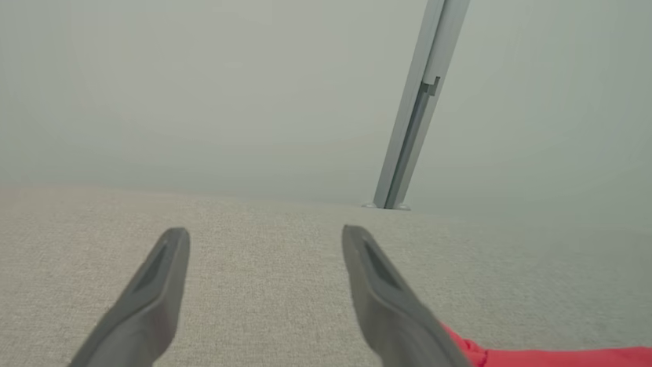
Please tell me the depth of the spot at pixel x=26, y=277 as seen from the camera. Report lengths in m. Roughly 0.258 m from the viewpoint.
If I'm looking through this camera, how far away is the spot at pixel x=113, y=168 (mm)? That's 656 mm.
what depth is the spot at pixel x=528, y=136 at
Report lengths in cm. About 82.8 cm from the camera.
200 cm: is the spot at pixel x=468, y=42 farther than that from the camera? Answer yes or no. No
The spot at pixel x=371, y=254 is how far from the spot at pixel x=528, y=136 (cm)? Somewhere around 84.1 cm.
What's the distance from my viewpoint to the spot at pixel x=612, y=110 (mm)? Close to 839 mm.
